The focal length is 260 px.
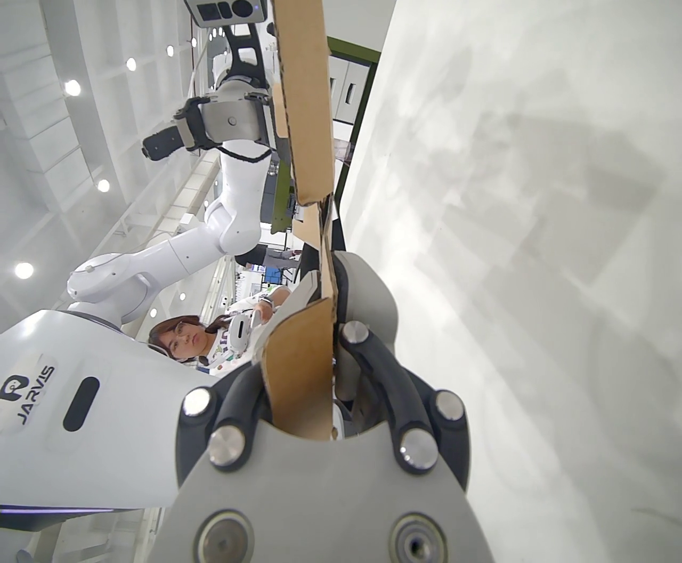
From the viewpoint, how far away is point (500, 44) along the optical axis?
0.19m

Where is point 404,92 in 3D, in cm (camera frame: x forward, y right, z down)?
(35.2, 9.5, -24.7)

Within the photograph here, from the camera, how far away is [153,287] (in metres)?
0.52

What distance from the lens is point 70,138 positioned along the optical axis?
3.49 meters

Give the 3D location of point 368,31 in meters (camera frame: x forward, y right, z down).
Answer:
(1.133, 0.147, -1.095)

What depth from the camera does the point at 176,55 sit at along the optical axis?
491.7 cm

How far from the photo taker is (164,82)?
4871 mm

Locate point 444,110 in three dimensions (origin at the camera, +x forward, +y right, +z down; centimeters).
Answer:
(25.9, 11.2, -16.3)

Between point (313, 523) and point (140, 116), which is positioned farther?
point (140, 116)

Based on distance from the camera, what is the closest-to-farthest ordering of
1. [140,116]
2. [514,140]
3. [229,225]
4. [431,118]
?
[514,140]
[431,118]
[229,225]
[140,116]

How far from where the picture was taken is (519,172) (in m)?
0.17

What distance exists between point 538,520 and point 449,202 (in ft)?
0.78

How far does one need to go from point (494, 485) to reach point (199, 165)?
7.50 meters

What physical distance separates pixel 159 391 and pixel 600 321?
0.51 m

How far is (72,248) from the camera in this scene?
12.412 ft

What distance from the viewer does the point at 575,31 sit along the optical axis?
0.13 metres

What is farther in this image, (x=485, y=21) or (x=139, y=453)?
(x=139, y=453)

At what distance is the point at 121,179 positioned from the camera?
447.4cm

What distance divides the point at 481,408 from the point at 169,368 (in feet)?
1.55

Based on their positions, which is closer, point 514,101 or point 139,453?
point 514,101

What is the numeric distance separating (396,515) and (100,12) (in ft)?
20.13

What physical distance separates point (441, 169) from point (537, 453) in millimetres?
243

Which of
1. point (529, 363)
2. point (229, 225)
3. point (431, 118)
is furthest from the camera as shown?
point (229, 225)
